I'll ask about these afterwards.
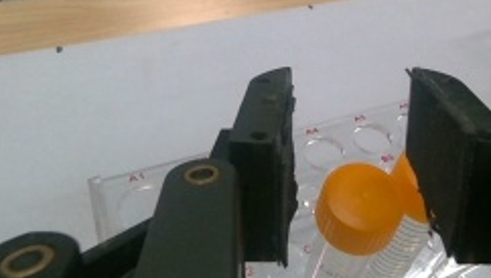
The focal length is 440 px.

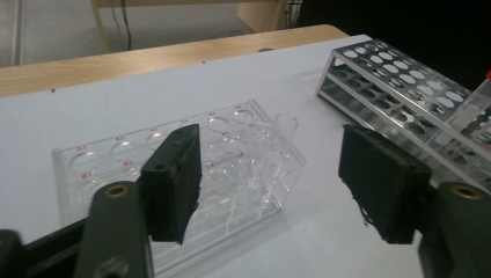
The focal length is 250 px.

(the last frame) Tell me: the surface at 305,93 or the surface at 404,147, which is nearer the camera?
surface at 404,147
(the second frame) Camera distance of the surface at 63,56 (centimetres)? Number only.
150.6
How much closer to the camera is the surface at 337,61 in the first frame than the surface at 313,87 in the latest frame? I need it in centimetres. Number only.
6.0
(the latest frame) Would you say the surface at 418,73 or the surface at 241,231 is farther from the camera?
surface at 418,73
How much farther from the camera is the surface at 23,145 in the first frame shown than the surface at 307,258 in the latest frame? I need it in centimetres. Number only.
5.9
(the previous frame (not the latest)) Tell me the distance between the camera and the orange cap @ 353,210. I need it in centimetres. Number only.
10.4
